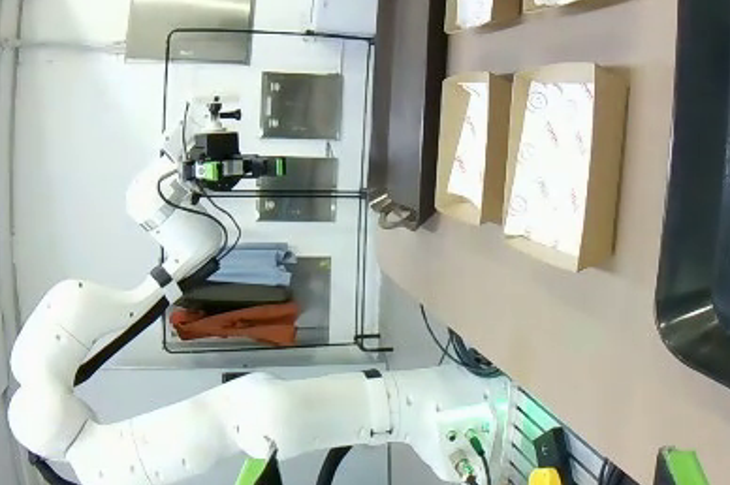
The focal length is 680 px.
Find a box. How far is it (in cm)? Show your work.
Location: (574, 173)
Edge pixels: (554, 266), (572, 63)
Size in pixels = sqrt((572 - 554)^2 + (266 - 63)^2) = 204 px
True size ≈ 15.0 cm
Depth = focal length * true size / size in pixels = 680 * 15.0 / 204 = 50.0 cm
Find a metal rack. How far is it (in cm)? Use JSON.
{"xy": [365, 339], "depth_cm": 435.0}
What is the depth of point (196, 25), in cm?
371.8
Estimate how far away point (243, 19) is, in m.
3.794
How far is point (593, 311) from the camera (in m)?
0.491
